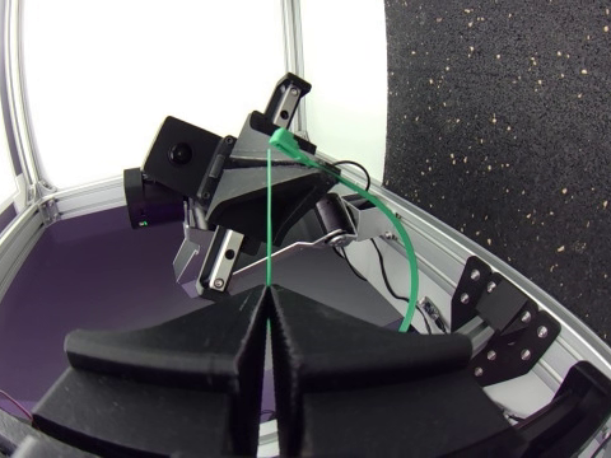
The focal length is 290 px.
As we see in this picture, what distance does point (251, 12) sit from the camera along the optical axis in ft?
1.927

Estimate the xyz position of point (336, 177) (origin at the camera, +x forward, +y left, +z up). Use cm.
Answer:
(10.9, -1.2, 2.0)

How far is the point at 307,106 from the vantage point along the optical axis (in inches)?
28.29

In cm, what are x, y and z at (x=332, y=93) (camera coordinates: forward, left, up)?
(59.3, -6.7, 29.9)

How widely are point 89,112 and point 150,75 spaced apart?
185 mm

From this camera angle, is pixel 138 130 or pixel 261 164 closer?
pixel 261 164

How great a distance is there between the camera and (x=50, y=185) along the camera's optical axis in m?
0.545

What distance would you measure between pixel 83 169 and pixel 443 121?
803 mm

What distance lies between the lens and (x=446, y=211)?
381 mm

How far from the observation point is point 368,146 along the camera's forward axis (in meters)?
0.534

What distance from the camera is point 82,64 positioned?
18.27 inches

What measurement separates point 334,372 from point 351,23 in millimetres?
590

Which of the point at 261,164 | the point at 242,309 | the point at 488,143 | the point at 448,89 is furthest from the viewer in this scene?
the point at 448,89

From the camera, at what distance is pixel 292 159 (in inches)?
4.64

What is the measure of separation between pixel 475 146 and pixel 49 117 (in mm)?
894

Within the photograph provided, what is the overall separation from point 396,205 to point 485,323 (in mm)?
243

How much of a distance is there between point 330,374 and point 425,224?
40.0 centimetres

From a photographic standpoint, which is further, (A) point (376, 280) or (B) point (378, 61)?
(A) point (376, 280)

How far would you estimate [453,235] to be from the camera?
361 millimetres

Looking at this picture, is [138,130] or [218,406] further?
[138,130]

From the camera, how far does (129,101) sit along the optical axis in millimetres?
569

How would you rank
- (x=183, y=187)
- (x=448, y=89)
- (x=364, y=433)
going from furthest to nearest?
(x=448, y=89) > (x=183, y=187) > (x=364, y=433)

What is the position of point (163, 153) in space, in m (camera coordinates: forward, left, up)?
(0.174, 0.095, 0.051)
